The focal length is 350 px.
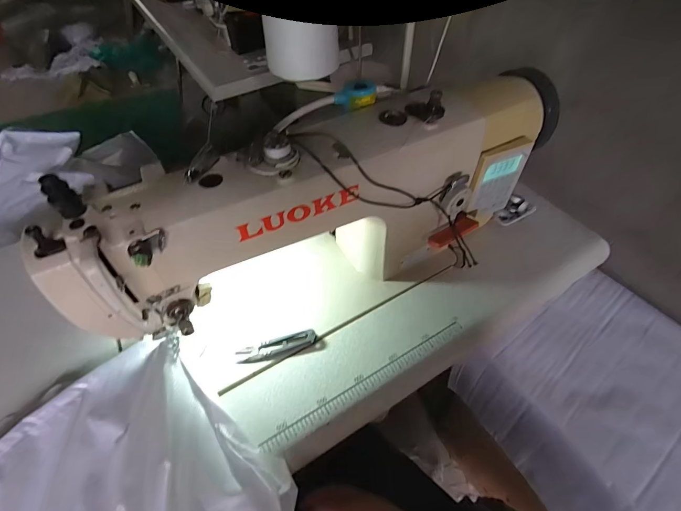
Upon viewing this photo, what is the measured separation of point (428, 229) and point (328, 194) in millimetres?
196

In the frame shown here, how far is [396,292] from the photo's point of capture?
1.622 feet

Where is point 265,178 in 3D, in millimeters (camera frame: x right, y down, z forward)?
(-68, -70, 312)

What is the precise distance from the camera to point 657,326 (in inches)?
26.32

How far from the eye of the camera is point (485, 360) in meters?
0.643

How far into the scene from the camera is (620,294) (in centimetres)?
70.9

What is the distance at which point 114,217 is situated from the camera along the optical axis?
279 mm

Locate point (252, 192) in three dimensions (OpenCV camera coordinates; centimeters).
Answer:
(-7.9, -5.7, 30.9)

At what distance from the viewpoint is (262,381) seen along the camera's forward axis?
0.415 m

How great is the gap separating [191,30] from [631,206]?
1488mm

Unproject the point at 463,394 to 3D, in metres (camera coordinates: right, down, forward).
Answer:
(0.261, 0.295, 0.734)

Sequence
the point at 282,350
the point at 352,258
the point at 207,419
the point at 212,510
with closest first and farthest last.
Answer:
1. the point at 212,510
2. the point at 207,419
3. the point at 282,350
4. the point at 352,258

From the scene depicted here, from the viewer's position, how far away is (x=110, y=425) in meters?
0.381

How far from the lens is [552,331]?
65.7 cm

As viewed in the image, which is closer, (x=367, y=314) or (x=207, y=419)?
(x=207, y=419)

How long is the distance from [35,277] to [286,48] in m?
0.662

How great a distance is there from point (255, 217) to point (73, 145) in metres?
1.251

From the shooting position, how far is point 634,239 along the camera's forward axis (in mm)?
881

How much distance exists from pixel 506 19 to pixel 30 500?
1.074m

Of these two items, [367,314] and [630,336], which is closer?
[367,314]

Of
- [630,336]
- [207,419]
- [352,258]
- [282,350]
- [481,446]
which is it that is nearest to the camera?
[207,419]

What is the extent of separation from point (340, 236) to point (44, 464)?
434mm

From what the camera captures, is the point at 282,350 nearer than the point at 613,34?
Yes
